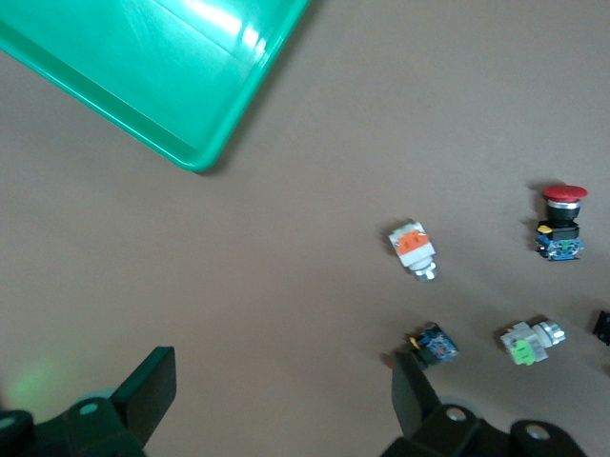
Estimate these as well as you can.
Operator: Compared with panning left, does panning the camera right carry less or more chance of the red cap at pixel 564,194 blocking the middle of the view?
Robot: more
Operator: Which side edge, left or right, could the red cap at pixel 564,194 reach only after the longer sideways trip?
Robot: left
